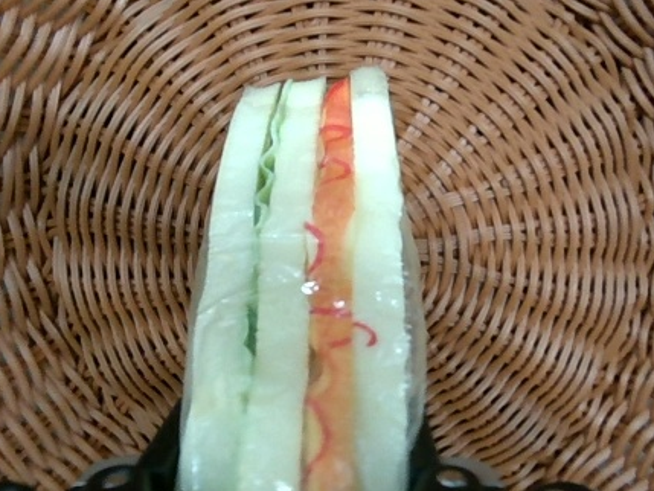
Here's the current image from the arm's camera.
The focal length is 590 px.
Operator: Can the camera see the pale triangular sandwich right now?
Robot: Yes
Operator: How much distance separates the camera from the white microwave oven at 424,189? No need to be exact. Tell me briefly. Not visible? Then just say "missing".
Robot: missing
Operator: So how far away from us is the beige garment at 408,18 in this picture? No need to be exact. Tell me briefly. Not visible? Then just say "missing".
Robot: missing
